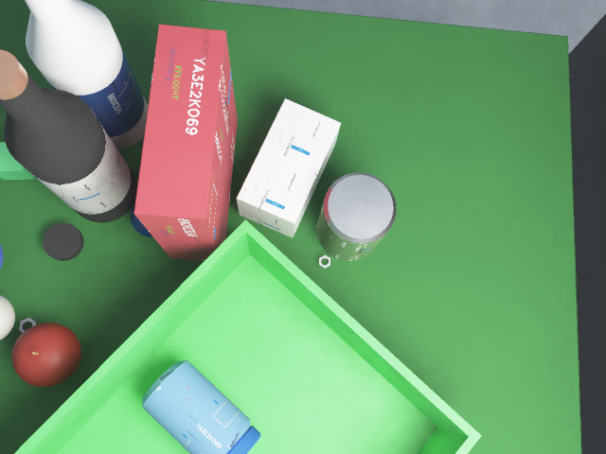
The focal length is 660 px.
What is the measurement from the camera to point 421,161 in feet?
2.590

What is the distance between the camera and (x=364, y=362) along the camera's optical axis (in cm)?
73.0

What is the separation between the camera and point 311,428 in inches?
28.02

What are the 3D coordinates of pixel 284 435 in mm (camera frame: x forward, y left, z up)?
(709, 19, -223)

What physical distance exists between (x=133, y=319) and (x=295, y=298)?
7.03 inches

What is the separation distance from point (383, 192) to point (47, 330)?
1.193 feet

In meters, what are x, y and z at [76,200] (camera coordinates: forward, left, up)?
(0.664, 0.223, 0.026)

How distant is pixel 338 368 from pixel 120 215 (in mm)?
296

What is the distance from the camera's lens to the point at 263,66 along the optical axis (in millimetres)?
807

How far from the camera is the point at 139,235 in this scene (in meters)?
0.754

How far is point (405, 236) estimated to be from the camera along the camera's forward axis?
0.767m

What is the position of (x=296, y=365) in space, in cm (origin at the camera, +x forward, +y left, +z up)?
(72.6, 0.6, -15.2)

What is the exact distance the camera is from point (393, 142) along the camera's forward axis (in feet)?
2.602

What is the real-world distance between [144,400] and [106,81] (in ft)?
1.016

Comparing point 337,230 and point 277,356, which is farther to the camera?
point 277,356

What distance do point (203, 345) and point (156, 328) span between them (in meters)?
0.101

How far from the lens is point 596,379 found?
76.1 cm

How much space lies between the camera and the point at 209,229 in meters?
0.586

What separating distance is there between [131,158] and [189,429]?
1.034 feet
